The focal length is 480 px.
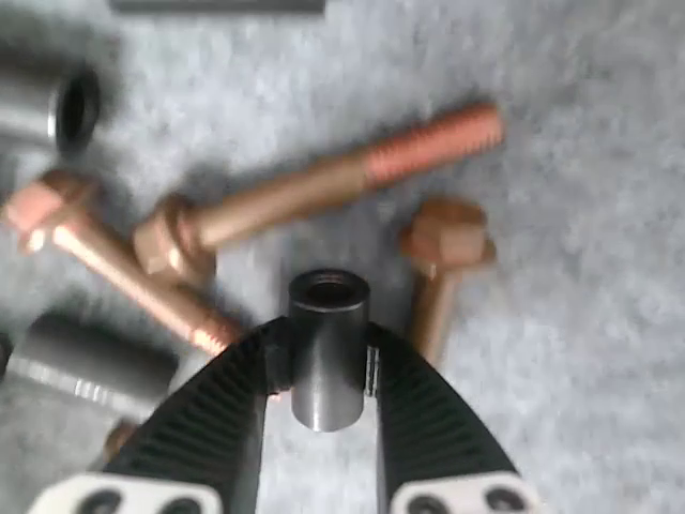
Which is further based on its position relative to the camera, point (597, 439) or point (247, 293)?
point (597, 439)

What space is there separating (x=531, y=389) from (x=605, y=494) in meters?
0.058

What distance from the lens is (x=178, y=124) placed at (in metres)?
0.098

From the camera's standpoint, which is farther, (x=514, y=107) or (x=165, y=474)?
(x=514, y=107)

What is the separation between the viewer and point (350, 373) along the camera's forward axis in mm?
106

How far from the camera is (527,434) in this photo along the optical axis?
144mm

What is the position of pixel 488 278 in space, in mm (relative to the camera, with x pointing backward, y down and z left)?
(-117, 5, -33)

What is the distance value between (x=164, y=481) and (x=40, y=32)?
0.272 feet

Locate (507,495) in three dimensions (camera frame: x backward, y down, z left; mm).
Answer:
(-75, 37, -24)

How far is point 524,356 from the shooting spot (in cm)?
12.9

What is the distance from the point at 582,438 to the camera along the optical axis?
145 millimetres

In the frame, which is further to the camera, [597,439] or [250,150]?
[597,439]

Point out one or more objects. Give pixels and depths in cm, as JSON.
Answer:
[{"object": "long bolt", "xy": [321, 187], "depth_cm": 9.4}, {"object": "black sleeve", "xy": [328, 344], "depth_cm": 10.0}]

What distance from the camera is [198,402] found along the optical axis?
0.091 m

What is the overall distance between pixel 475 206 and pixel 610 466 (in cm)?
10.7

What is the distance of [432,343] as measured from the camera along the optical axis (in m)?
0.114

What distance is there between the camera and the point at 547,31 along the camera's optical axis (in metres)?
0.090

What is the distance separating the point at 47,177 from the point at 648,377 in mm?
153
